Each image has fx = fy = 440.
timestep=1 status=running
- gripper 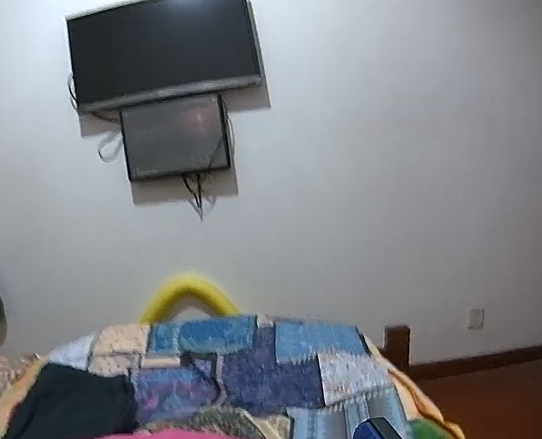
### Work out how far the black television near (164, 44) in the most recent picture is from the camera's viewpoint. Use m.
1.56 metres

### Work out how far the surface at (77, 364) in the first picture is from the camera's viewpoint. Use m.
0.86 metres

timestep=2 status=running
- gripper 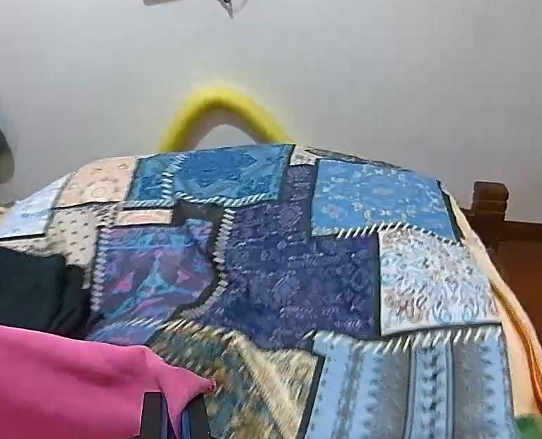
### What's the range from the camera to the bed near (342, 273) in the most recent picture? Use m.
0.49 metres

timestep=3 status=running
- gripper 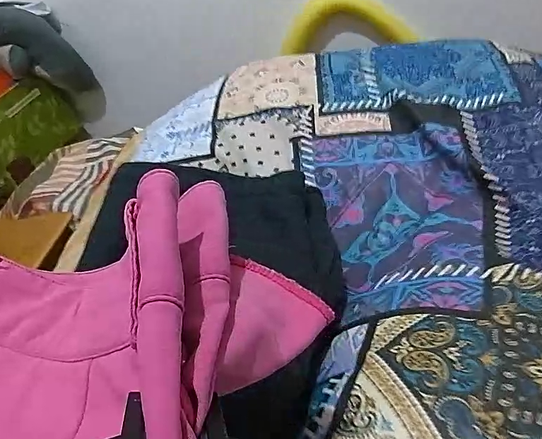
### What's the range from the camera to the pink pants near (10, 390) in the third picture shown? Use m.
0.14 metres

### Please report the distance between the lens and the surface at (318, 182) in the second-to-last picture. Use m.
0.62 metres

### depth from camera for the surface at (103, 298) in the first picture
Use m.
1.69 metres

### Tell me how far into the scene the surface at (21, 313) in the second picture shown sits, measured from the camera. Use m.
0.40 metres

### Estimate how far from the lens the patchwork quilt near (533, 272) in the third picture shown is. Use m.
0.25 metres

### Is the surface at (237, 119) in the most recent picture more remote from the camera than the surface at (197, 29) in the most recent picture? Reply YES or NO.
NO

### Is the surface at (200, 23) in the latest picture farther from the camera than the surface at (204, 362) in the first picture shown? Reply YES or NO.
YES

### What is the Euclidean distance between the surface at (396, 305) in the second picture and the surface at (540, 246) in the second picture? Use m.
1.38 metres

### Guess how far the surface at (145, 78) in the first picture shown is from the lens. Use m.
1.57 metres

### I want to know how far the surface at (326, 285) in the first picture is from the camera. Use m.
1.74 metres

